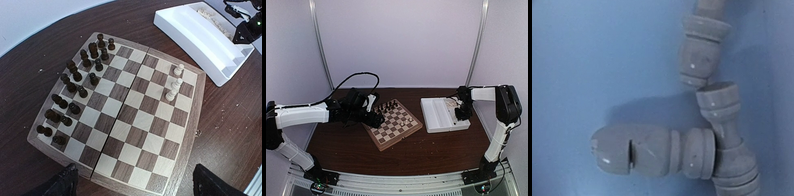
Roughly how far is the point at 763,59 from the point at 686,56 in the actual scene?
1.1 inches
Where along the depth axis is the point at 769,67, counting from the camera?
3.5 inches
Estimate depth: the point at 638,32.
3.4 inches
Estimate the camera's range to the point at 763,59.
3.5 inches
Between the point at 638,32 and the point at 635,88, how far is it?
0.7 inches
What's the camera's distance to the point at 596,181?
3.7 inches
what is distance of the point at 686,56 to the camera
3.1 inches
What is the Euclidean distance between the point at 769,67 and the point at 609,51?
2.1 inches
